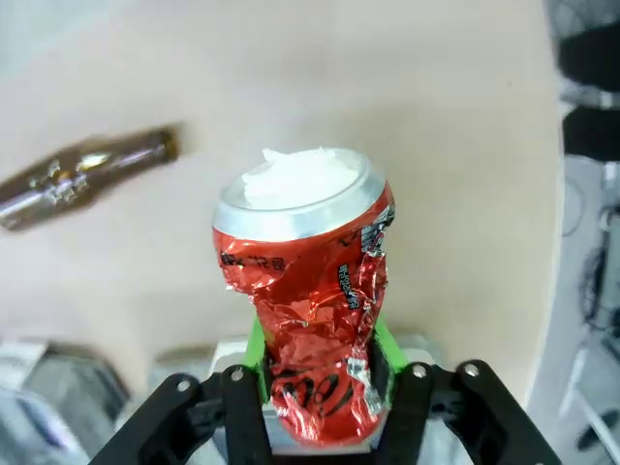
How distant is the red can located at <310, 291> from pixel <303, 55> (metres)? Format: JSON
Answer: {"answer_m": 0.179}
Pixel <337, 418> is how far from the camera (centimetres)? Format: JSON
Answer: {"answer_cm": 12.4}
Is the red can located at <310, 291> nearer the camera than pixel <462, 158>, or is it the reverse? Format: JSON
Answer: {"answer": "red can located at <310, 291>"}
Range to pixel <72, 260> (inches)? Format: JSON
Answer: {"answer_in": 11.3}
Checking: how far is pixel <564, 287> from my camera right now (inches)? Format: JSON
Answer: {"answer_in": 43.1}
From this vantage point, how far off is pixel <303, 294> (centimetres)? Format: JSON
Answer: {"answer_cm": 11.2}
